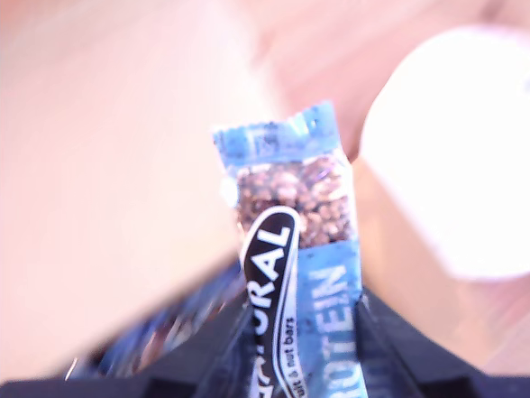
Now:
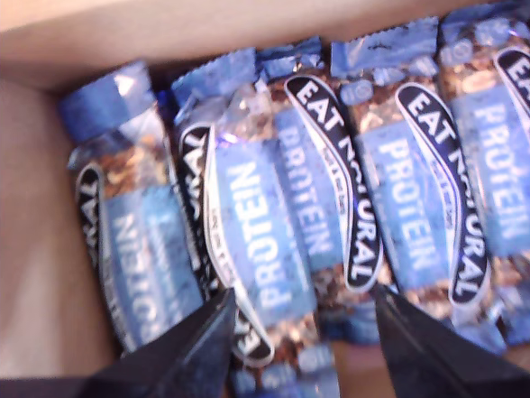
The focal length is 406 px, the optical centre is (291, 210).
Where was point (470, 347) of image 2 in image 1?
on the gripper
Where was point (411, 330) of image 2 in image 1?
on the gripper
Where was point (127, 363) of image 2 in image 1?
on the gripper
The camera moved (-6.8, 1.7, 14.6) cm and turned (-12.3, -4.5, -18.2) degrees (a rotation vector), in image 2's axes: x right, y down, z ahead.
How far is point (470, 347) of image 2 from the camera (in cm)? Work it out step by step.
Match in image 1: it moves with the camera, so can't triangulate
Depth ≈ 9.0 cm
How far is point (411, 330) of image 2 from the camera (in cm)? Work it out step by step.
Match in image 1: it moves with the camera, so can't triangulate
Depth ≈ 9.9 cm
